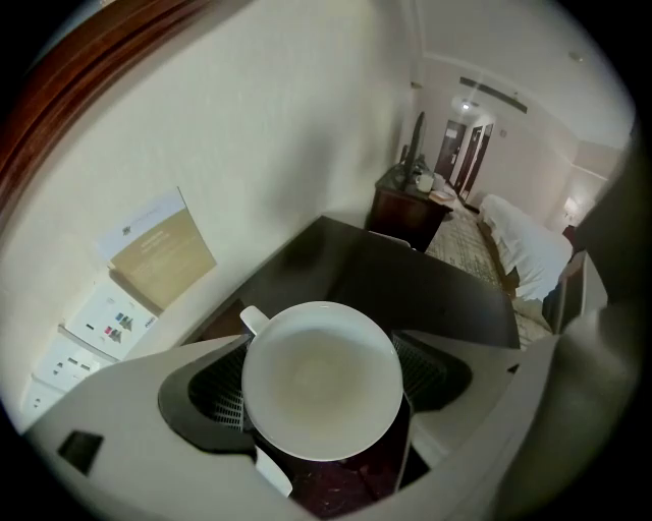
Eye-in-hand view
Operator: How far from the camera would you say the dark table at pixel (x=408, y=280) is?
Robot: 26.5cm.
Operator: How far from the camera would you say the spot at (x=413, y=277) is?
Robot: 27.0cm.
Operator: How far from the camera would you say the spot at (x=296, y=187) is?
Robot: 29.1cm.
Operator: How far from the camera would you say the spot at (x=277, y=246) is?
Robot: 31.4cm.
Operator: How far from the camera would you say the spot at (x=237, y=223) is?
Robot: 20.9cm.
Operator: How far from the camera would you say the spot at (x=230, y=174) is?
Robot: 16.7cm.
